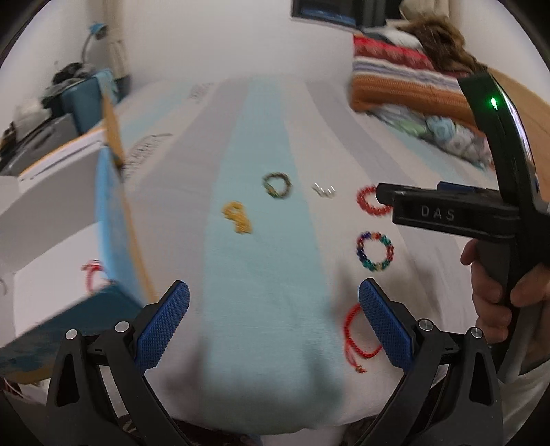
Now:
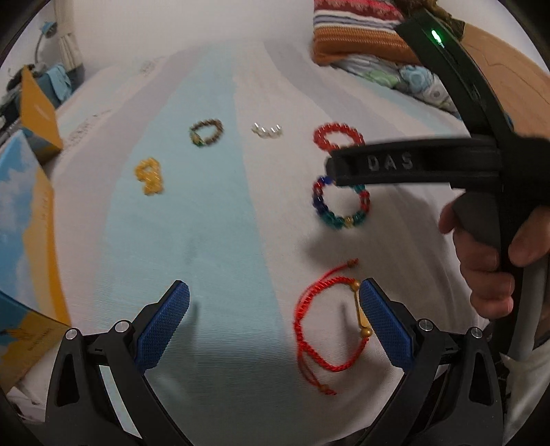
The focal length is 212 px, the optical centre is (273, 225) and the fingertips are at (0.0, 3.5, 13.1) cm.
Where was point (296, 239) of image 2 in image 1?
[346, 277]
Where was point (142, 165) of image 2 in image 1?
[228, 206]
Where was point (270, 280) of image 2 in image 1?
[331, 302]
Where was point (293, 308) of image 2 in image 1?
[343, 318]
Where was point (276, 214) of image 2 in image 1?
[334, 259]
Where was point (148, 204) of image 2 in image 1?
[241, 241]
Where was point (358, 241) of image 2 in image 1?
[384, 280]
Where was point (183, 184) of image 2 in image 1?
[267, 229]
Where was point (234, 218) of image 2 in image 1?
[308, 260]
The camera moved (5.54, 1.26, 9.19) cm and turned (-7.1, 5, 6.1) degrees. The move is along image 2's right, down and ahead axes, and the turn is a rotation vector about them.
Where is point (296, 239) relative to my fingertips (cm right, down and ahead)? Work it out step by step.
Match in image 1: (346, 277)
Lens distortion: too large to triangulate
Depth ≈ 16.9 cm
Right of the camera = (x - centre x) · depth / focal length = (296 - 273) · 16.9 / 212 = 1.8 cm
Down from the camera = (y - centre y) · depth / focal length = (239 - 225) · 16.9 / 212 = 1.1 cm
From the fingertips = (right, down, depth) - fingertips = (1.8, 1.1, 16.9) - (0.0, 3.5, 13.1) = (1.8, -2.4, 3.8) cm
Between the fingers? no
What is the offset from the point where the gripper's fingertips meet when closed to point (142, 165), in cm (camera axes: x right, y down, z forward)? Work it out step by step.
Match in image 1: (228, 206)
Lens distortion: too large to triangulate
Depth ≈ 20.2 cm
Right of the camera ≈ -15.1 cm
Down from the camera ≈ -6.9 cm
From the fingertips = (right, down, depth) - fingertips = (-15.1, -6.9, 20.2) - (0.0, 3.5, 13.1) = (-15.1, -10.4, 7.1) cm
Between the fingers? no
